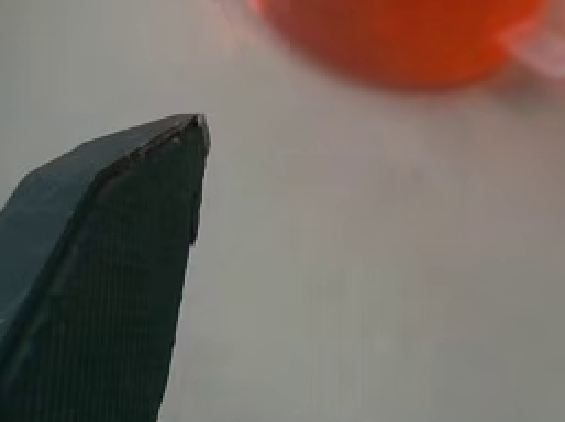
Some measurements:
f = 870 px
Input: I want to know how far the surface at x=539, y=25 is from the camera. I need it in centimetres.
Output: 21.7
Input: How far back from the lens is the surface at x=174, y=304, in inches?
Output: 3.7
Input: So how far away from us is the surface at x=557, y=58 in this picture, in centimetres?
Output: 21.2
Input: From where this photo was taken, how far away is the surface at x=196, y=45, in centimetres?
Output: 20.8
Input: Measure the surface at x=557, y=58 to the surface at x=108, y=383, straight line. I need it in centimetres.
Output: 16.8
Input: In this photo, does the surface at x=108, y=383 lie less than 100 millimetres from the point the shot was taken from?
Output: yes
